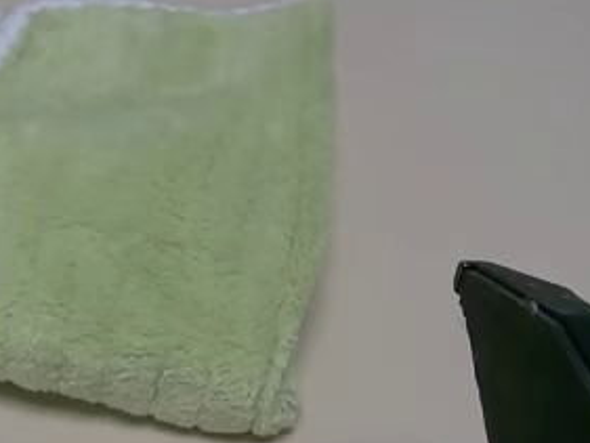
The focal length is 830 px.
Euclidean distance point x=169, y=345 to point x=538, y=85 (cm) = 23.3
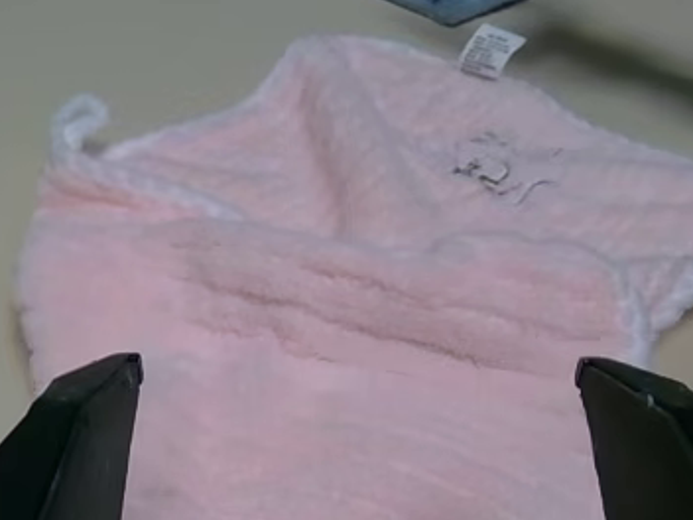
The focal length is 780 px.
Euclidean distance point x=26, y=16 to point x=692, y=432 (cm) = 42.0
